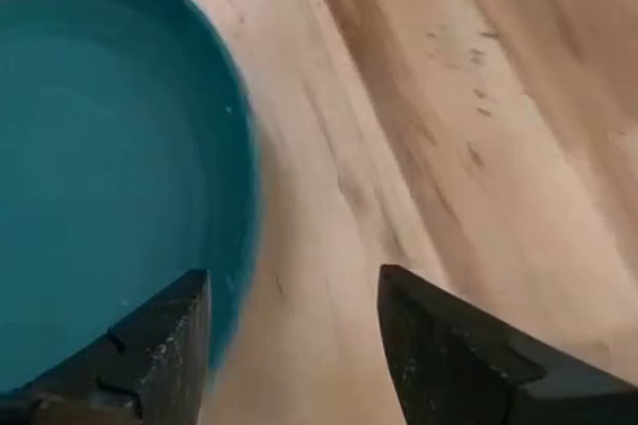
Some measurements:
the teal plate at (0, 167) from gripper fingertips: 12.9cm.
